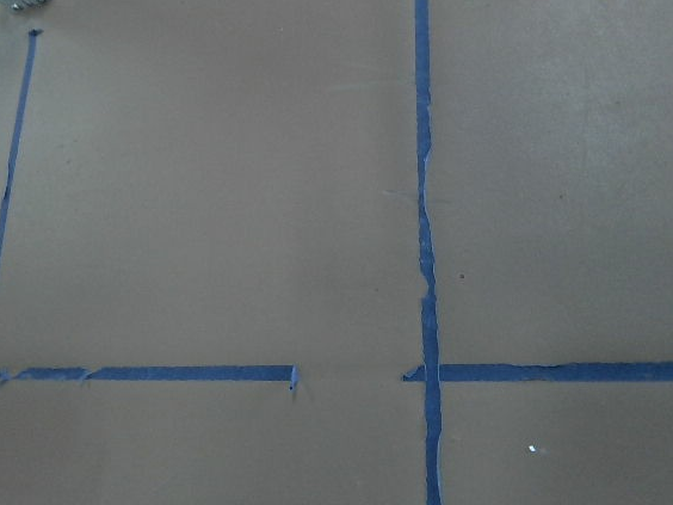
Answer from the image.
The distance between the camera and pixel <74, 124> comes out to 503 mm.
From pixel <103, 276> to pixel <99, 122> it is 146 mm.
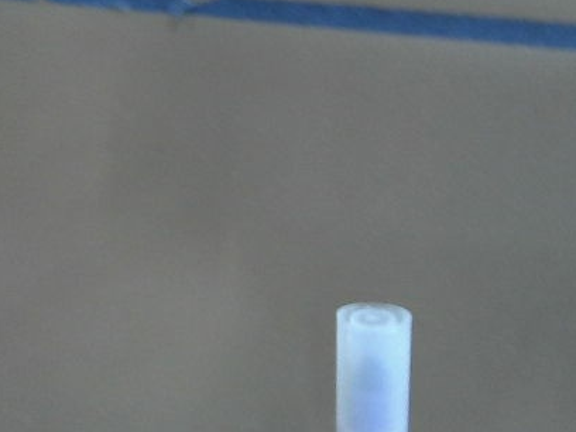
The distance between the camera and pixel <444, 396> comes out to 249 mm.
From pixel <394, 431> to pixel <223, 350> it is 142 mm.
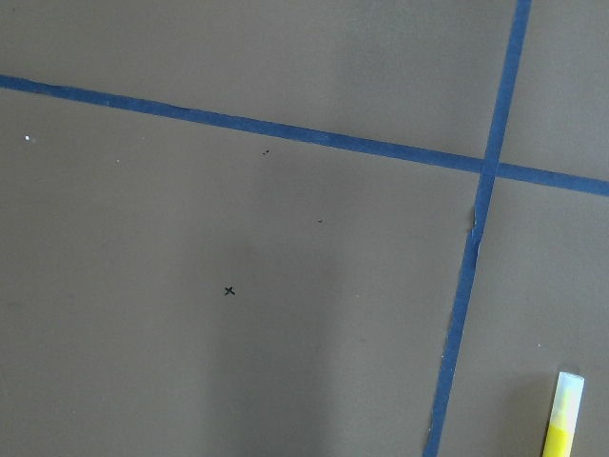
The distance between the camera and pixel <590, 98> comes out to 304 mm.
From pixel <402, 155> to pixel <480, 206> it is 65 mm.
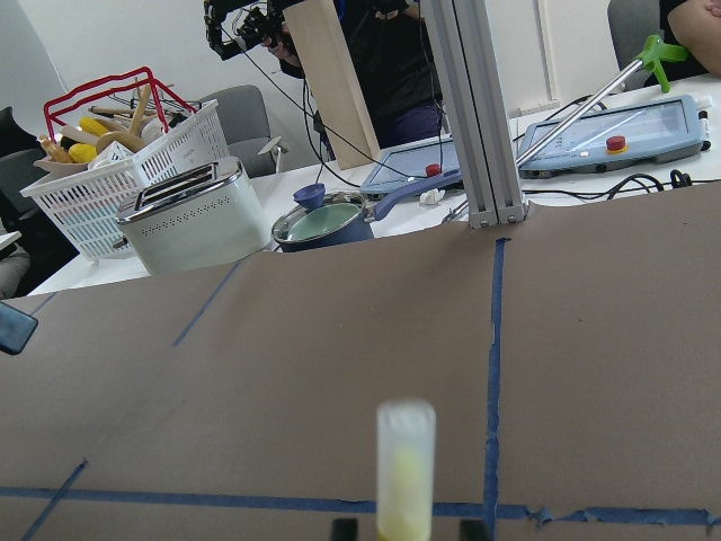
The distance between the camera and pixel <461, 290> comes out to 559 mm.
From pixel <181, 377> to pixel <197, 402> it is 62 mm.
